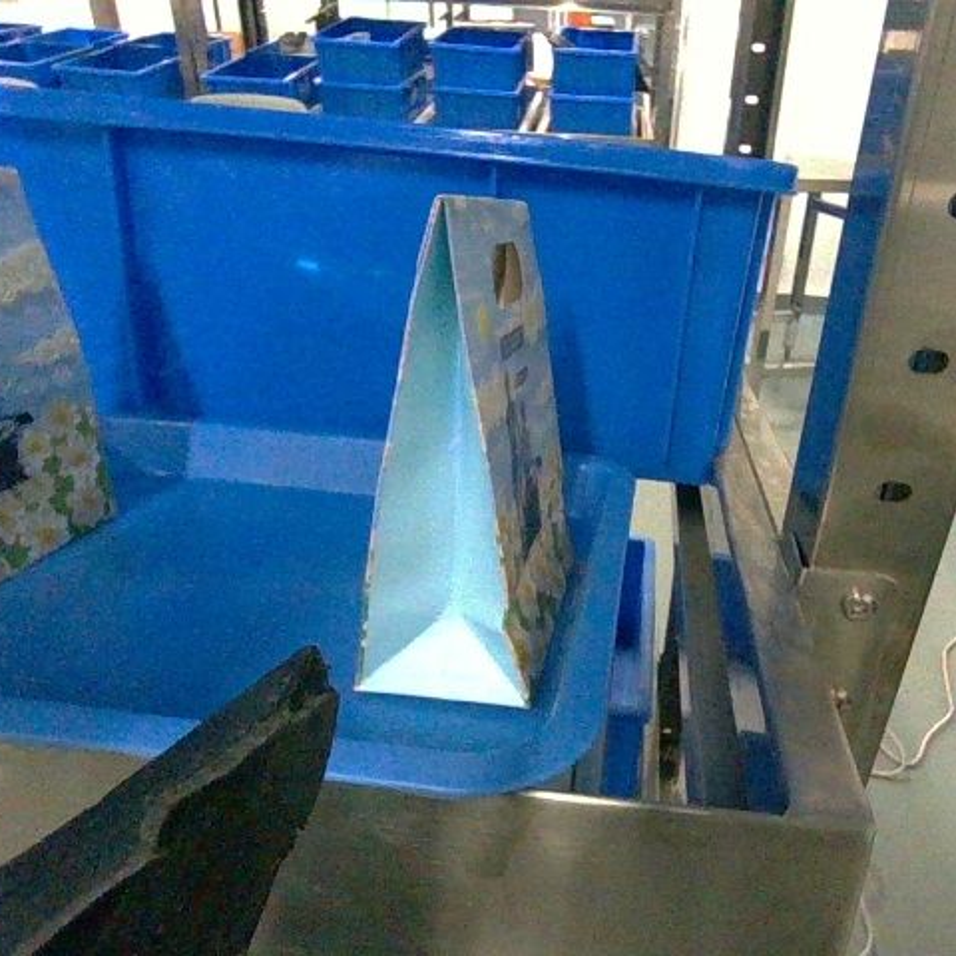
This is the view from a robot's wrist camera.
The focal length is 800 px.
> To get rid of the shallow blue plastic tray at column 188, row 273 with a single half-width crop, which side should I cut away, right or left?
Left.
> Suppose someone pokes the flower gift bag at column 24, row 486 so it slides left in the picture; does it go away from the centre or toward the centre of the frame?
Away from the centre.
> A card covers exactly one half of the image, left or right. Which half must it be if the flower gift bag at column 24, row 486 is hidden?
Left.
